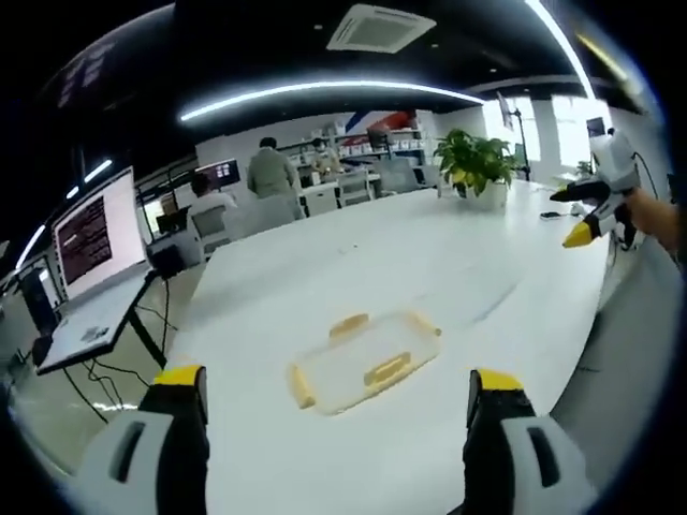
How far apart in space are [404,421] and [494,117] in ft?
20.95

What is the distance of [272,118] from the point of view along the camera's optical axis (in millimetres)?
4492

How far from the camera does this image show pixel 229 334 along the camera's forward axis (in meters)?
0.37

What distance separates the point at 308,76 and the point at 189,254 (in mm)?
3915

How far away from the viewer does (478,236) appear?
0.54 m

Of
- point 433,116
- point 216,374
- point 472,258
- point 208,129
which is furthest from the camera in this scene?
point 433,116

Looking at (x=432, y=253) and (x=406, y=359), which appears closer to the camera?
(x=406, y=359)

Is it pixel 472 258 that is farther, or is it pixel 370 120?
pixel 370 120

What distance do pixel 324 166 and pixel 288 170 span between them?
6.640ft

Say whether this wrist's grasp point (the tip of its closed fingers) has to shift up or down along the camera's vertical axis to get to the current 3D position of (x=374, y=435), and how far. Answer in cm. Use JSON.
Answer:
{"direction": "down", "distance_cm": 11.3}

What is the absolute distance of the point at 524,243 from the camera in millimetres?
443

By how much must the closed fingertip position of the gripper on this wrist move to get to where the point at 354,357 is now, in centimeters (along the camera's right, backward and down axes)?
(2.3, -15.3, 6.8)

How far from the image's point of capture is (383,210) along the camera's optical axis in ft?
3.29

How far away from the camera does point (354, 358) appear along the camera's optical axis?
276 mm

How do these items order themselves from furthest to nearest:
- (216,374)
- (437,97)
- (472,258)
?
(437,97) > (472,258) > (216,374)

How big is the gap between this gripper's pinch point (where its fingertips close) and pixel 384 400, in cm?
13.7

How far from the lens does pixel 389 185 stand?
2.46 meters

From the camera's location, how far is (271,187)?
2355 mm

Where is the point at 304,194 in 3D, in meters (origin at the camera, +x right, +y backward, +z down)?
(-0.479, -2.996, -0.995)

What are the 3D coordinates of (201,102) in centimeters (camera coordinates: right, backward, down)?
(-241.8, -261.9, -288.7)

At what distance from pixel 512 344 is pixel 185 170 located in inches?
233.87

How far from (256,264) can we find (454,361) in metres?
0.62

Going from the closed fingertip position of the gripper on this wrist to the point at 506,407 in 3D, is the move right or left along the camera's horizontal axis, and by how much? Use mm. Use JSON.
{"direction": "right", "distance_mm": 67}

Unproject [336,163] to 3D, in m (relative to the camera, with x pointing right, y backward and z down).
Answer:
(-0.052, -4.303, -2.112)

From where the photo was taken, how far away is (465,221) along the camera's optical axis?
663mm

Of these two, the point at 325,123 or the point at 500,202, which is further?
the point at 325,123
